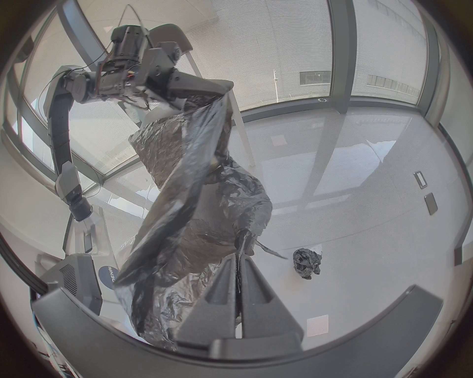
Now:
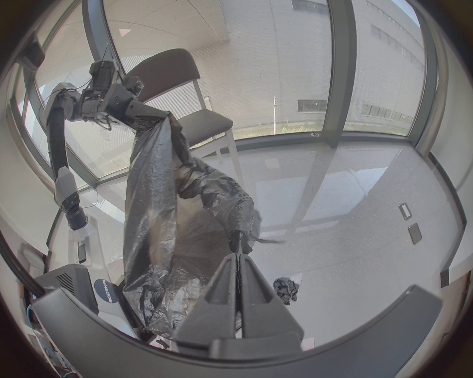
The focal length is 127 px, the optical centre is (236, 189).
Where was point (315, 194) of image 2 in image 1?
[329, 160]
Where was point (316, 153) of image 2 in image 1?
[326, 119]
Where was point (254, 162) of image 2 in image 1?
[260, 133]
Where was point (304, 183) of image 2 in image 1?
[315, 149]
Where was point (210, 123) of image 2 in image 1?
hidden
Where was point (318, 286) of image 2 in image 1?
[339, 256]
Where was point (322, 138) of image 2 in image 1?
[330, 104]
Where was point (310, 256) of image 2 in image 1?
[329, 224]
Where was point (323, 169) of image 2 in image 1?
[335, 134]
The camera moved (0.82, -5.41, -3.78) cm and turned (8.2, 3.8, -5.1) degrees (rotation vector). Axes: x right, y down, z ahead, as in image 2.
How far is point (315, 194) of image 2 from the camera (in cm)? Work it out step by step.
In image 1: (329, 160)
Lens distortion: too large to triangulate
Depth by eye ≈ 65.9 cm
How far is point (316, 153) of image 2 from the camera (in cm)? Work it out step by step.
In image 1: (326, 119)
Lens distortion: too large to triangulate
Depth by eye ≈ 85.7 cm
